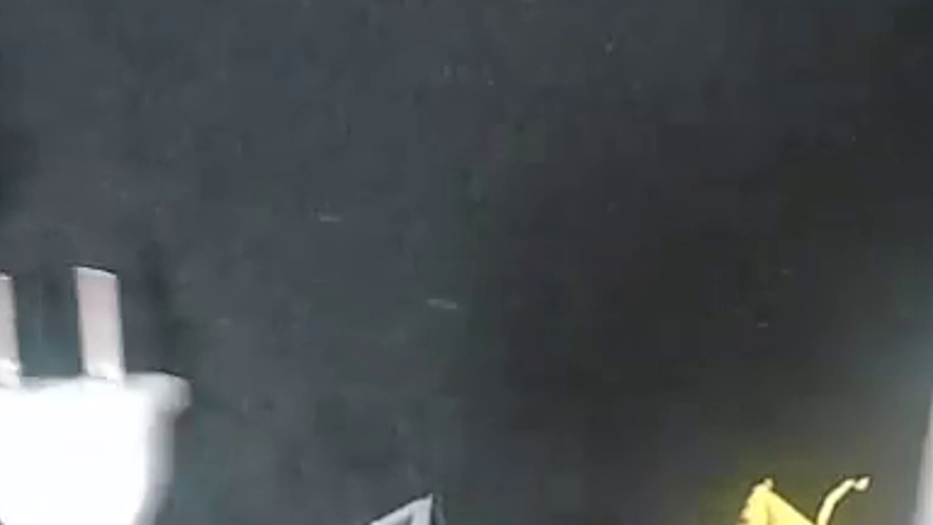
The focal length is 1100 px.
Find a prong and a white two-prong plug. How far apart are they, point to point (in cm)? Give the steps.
Prong: pixel (93, 285), depth ≈ 14.2 cm
White two-prong plug: pixel (66, 455), depth ≈ 13.3 cm
Difference across the image ≈ 2.1 cm
Depth difference = 14.2 - 13.3 = 0.9 cm
Straight-line distance = √(difference across the image² + depth difference²) = √(2.1² + 0.9²) = 2.3 cm
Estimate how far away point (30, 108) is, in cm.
13.9
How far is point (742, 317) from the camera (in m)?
0.142
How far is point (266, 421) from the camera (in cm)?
14.5
